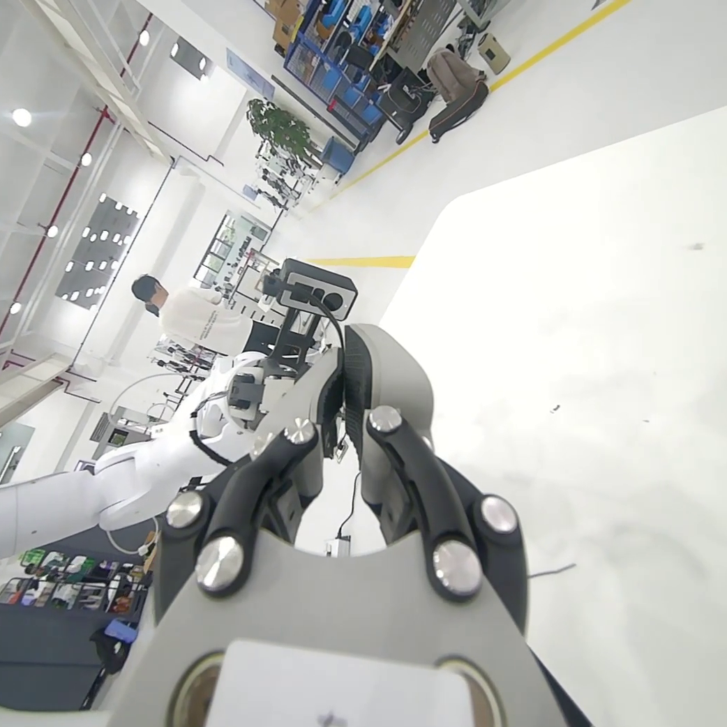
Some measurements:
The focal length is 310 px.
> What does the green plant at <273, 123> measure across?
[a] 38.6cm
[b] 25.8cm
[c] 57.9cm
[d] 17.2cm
c
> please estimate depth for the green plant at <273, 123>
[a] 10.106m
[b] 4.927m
b
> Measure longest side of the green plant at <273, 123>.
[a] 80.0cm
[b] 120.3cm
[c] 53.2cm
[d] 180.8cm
b
